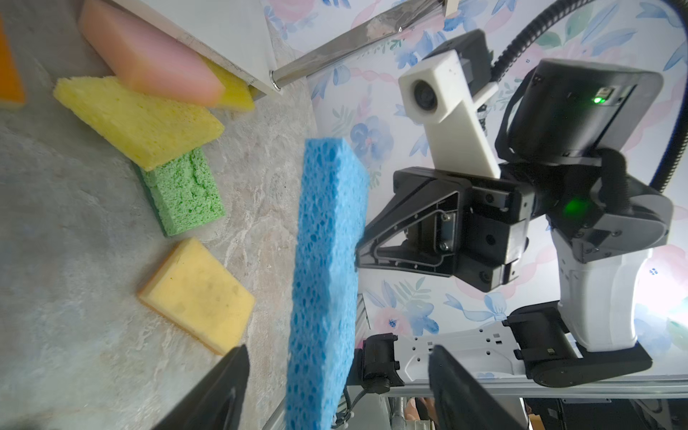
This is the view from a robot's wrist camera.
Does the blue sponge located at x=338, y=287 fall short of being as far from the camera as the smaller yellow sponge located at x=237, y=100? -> yes
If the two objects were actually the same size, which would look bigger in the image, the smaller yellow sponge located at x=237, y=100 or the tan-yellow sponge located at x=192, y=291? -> the tan-yellow sponge
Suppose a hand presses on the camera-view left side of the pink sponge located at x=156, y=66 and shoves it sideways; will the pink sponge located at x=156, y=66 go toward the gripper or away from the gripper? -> toward the gripper
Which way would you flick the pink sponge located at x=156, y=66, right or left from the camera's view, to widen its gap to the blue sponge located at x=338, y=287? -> left
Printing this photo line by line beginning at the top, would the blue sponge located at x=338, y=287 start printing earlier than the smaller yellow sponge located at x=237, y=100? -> no
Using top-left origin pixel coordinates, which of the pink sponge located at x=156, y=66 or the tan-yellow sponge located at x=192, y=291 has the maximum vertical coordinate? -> the tan-yellow sponge
